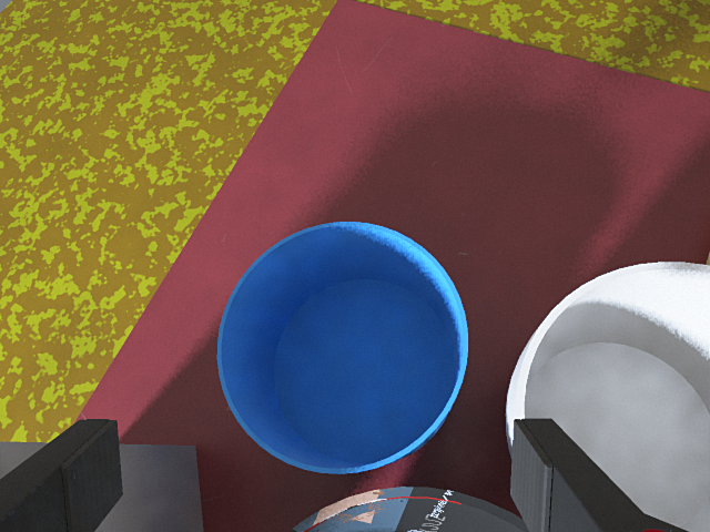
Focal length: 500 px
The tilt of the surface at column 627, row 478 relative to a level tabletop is 0 deg.
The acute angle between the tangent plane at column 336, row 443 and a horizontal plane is 0 deg.
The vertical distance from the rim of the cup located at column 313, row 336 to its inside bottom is 6.9 cm.
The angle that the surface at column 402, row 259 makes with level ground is 90 deg.
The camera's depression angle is 68 deg.
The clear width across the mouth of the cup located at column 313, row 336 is 9.2 cm.
